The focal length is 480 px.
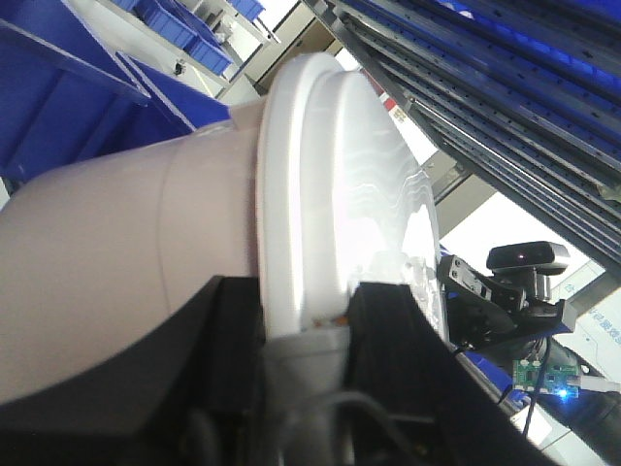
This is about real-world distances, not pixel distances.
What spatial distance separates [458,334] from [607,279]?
1031 mm

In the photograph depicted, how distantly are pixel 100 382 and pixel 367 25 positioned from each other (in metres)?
1.096

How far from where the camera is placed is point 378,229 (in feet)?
0.491

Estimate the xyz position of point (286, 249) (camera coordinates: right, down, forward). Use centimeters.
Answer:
(-0.3, 0.8, 10.7)

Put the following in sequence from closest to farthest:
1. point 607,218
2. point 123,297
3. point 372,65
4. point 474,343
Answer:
1. point 123,297
2. point 474,343
3. point 607,218
4. point 372,65

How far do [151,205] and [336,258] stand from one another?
76 millimetres

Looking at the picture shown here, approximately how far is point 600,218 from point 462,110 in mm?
349

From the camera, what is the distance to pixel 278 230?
10.9cm

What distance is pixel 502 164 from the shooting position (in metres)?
1.197

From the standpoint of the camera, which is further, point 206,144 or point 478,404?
point 206,144

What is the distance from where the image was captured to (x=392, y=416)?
0.240 feet

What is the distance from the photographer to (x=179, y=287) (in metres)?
0.148

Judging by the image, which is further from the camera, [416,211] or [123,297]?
[416,211]

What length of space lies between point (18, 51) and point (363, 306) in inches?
19.03

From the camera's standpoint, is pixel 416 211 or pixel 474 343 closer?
pixel 416 211

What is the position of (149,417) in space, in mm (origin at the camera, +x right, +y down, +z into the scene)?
(-19, 26, 61)

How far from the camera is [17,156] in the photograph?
1.790ft

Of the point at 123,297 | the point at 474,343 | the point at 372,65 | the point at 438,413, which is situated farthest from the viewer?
the point at 372,65

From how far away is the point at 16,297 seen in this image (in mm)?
180

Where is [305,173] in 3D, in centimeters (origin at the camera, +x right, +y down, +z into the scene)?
(0.2, -0.9, 11.7)

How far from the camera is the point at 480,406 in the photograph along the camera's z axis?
0.073 meters

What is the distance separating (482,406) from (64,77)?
1.835 ft

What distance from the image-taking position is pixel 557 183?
973 millimetres
